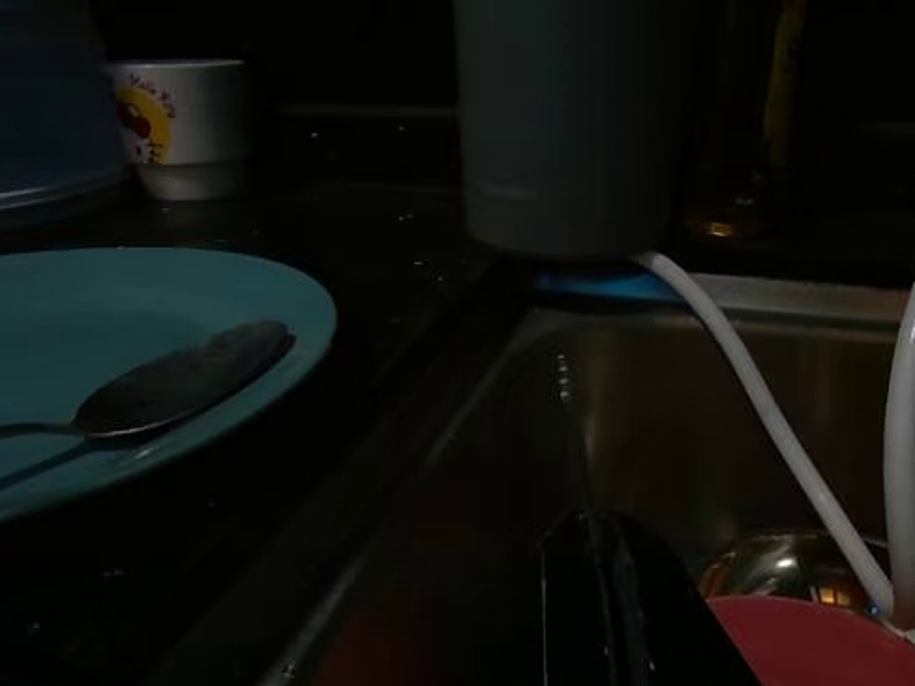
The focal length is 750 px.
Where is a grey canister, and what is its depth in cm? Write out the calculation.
Location: (569, 66)
Edge pixels: (462, 120), (677, 120)
Size in the image = 677 - 462 = 215 px
Actual size: about 10.6 cm
Depth = focal length * actual size / size in the image = 750 * 10.6 / 215 = 37.0 cm
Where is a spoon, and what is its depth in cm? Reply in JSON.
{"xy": [173, 387], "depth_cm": 22.5}
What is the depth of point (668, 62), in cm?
35.4
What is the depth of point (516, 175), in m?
0.365
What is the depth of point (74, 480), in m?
0.175
